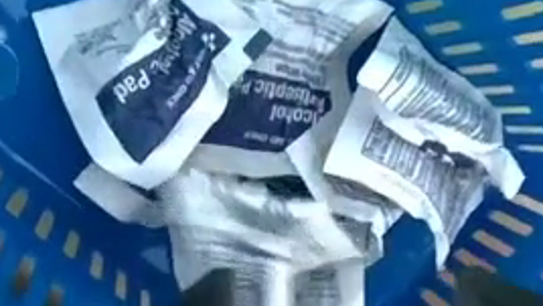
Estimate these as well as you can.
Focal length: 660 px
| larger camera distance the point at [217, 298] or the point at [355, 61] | The point at [355, 61]. |
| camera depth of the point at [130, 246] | 0.15m. |
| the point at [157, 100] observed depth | 0.13m. |
